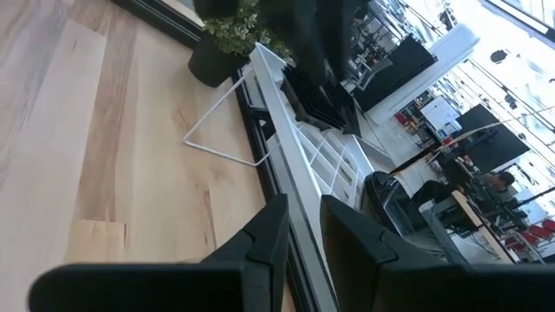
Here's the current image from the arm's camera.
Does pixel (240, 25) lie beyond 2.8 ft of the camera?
No.

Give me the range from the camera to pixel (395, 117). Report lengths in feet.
15.2

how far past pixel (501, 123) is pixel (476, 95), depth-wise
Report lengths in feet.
4.6

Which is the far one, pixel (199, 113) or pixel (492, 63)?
pixel (492, 63)

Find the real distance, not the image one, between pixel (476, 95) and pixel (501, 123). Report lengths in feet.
5.6

